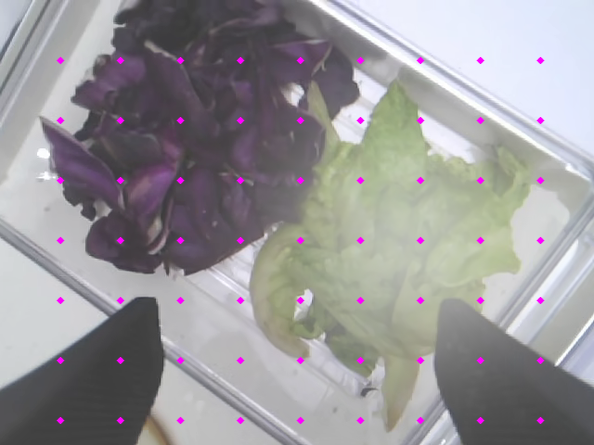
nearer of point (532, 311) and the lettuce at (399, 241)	lettuce at (399, 241)
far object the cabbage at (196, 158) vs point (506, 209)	cabbage at (196, 158)
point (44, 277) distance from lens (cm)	22
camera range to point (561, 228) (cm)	19
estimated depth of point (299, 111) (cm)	19
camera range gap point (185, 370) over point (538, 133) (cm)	6
